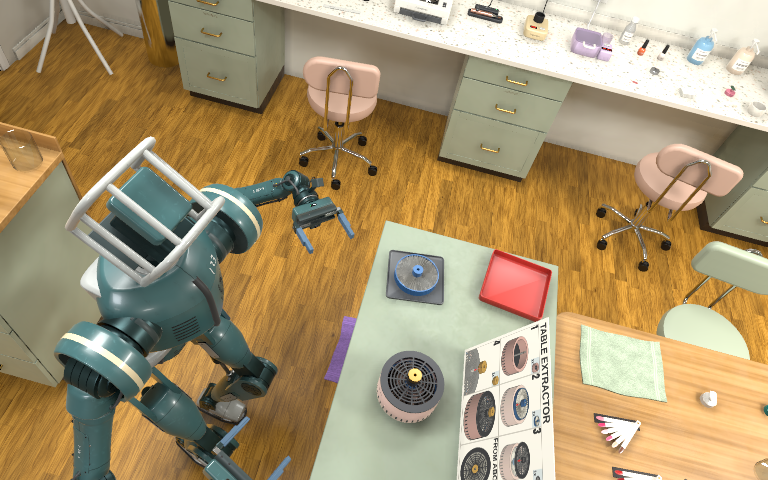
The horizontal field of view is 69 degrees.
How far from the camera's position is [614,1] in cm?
272.1

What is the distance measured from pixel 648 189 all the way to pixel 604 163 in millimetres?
827

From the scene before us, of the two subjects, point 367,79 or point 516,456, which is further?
point 367,79

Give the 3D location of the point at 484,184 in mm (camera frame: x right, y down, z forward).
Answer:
(573, -316, 3167)

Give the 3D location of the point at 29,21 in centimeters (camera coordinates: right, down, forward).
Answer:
(-208.5, -128.5, 326.6)

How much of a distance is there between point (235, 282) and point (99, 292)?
1465 mm

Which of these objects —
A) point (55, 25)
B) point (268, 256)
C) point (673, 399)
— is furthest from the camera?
point (55, 25)

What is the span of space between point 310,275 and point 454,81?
1.483m

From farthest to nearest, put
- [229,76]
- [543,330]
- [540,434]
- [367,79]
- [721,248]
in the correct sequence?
[229,76] → [367,79] → [721,248] → [543,330] → [540,434]

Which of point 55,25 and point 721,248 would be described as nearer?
point 721,248

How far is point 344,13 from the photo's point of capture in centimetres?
257.7

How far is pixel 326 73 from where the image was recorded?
2.391m

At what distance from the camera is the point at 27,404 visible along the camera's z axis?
83.68 inches

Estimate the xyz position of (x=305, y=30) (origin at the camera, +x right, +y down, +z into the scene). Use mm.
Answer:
(-457, -1219, 3232)

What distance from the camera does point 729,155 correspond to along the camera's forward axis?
10.136ft

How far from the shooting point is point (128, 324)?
110.3cm

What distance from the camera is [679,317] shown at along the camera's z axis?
2175mm

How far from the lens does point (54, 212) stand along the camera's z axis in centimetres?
180.7

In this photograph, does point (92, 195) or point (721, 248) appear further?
point (721, 248)

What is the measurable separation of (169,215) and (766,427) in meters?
1.765

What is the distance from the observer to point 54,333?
78.35 inches

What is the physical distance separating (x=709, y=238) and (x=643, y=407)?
193.4cm

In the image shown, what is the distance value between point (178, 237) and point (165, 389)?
74.5 centimetres
